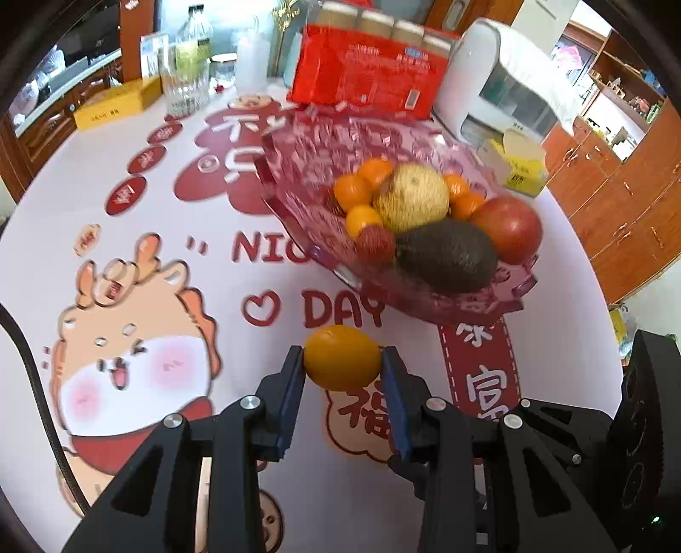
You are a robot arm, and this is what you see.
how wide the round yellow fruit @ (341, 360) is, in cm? 3.4
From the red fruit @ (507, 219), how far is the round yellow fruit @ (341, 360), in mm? 172
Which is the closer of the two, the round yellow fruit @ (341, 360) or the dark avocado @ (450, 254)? round yellow fruit
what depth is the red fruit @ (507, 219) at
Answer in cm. 17.3
